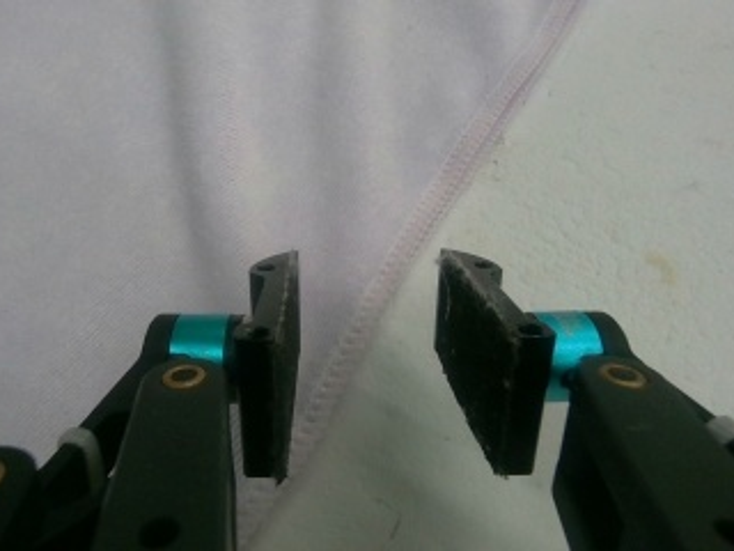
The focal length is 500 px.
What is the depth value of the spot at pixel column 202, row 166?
153 mm
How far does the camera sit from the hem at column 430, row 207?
149 mm
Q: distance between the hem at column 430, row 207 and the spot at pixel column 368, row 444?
70 mm
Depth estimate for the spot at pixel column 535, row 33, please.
192 mm
